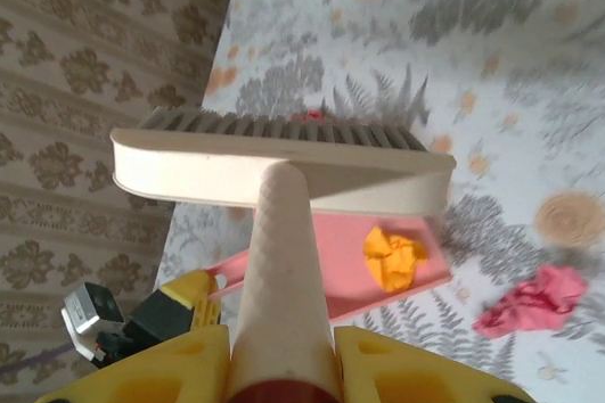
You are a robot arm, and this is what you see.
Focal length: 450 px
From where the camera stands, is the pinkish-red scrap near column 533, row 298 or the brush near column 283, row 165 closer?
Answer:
brush
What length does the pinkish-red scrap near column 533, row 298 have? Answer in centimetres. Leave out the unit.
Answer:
6.6
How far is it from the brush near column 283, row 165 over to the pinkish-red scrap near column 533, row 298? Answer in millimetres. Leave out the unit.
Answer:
228
